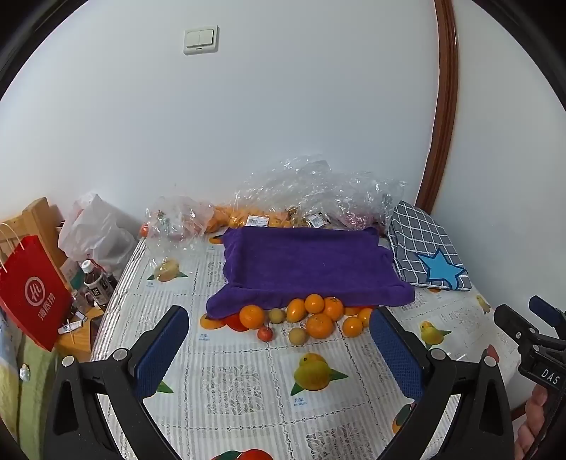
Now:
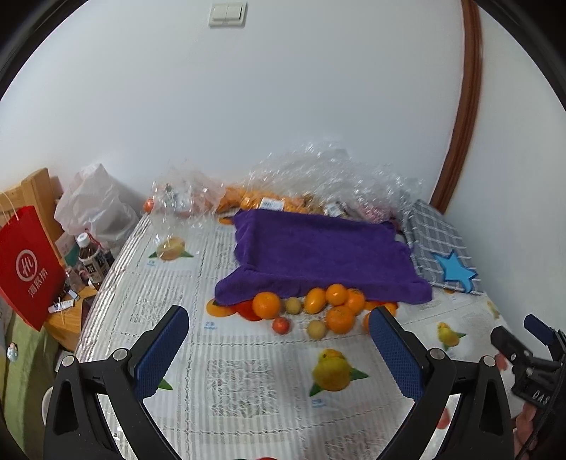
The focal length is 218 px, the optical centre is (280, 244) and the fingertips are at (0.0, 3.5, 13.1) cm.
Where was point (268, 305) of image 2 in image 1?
[252, 317]
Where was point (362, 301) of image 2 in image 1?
[340, 308]
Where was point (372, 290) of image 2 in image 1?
[353, 296]
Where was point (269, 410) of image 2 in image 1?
[256, 408]
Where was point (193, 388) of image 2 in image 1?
[191, 391]
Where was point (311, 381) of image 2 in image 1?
[293, 382]
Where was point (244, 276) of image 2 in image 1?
[231, 293]
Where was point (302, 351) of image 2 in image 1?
[285, 356]
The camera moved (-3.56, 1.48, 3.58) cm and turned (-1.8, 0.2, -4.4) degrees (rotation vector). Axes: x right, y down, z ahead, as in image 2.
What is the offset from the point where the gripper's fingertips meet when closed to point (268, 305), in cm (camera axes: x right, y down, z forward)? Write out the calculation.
Match in image 1: (252, 317)
Lens distortion: small
Without the rotation = (252, 317) rotated by (1.8, -0.2, 4.4) degrees = (246, 307)
Disparity in x = 246 − 268 = -22 px
Pixels from centre = 246 − 280 = -34 px
Depth = (focal length × move right − pixels from centre × move ahead) / disparity = (218 × (-3.56) − (-34) × 3.58) / (-22) = (-776.08 − (-121.72)) / (-22) = -654.36 / (-22) = 29.7 cm
Right of the camera ≈ -1.6 cm
Down from the camera ≈ 8.5 cm
Offset = (right, down, depth) − fingertips = (-1.6, 8.5, 29.7) − (0.0, 3.5, 13.1) = (-1.6, 5.0, 16.6) cm
Between the fingers? no
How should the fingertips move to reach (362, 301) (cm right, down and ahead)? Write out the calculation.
Match in image 1: (340, 308)
Lens distortion: too large to triangulate
Depth by eye ≈ 31.0 cm
Right of the camera ≈ 12.6 cm
Down from the camera ≈ 8.8 cm
Offset = (right, down, depth) − fingertips = (12.6, 8.8, 31.0) − (0.0, 3.5, 13.1) = (12.6, 5.3, 17.9) cm
Between the fingers? no
